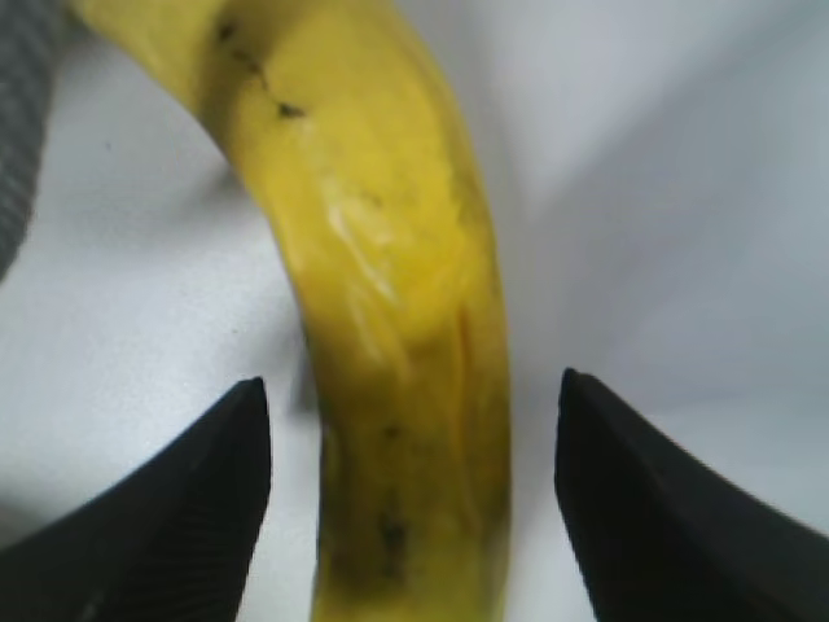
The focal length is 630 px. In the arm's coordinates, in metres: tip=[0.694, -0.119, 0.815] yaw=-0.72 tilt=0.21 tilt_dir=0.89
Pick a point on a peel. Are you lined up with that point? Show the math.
Peel: pixel (389, 259)
Spot straight below the gripper: (411, 420)
Offset right in the image: about -0.003 m
Offset up in the image: about 0.036 m
Image right, in the arm's axes = (cos(yaw), sin(yaw)) = (cos(-0.72), sin(-0.72)) = (0.752, -0.659)
Image up, in the arm's axes = (-sin(yaw), cos(yaw)) = (0.659, 0.752)
Move = offset right * image right + offset up * image up = -0.003 * (0.752, -0.659) + 0.036 * (0.659, 0.752) = (0.021, 0.029) m
New position = tip + move = (0.694, -0.119) + (0.021, 0.029) = (0.715, -0.090) m
Length of the move = sqrt(0.021^2 + 0.029^2) = 0.036 m
Lined up (within 0.02 m)? 0.036 >= 0.02, so no
